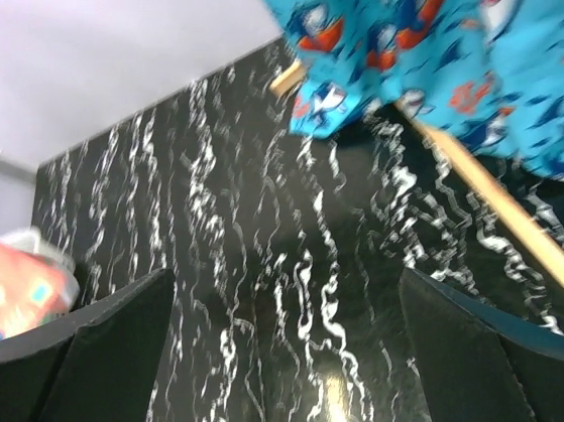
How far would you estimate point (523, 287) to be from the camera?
0.424m

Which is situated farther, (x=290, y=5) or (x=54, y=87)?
(x=54, y=87)

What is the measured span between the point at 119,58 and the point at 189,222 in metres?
0.329

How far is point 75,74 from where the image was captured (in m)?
0.752

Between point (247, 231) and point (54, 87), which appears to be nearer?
point (247, 231)

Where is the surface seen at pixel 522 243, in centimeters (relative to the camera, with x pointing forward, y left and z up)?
(43.7, -27.2, -3.7)

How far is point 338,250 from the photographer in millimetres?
543

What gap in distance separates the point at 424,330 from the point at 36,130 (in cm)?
98.3

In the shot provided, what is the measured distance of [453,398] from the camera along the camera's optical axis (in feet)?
0.321

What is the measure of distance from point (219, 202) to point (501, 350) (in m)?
0.619

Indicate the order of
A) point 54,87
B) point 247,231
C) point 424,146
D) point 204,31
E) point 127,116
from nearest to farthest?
point 424,146 < point 247,231 < point 204,31 < point 54,87 < point 127,116

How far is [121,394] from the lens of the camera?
10.2 cm

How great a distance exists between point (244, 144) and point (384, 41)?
11.77 inches

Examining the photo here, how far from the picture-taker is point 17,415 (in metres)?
0.064

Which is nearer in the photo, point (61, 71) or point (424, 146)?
point (424, 146)

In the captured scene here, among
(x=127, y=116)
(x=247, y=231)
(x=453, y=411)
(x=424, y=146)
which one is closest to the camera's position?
(x=453, y=411)

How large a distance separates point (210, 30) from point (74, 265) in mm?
533

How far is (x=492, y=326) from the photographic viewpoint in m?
0.085

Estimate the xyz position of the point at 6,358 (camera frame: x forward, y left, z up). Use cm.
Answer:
(6.8, 4.7, -2.5)

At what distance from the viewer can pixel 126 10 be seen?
0.648m

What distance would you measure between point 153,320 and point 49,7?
0.688m

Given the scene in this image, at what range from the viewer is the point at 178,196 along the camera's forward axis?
727 mm

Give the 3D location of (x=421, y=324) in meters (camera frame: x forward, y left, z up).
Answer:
(0.123, -0.044, -0.036)
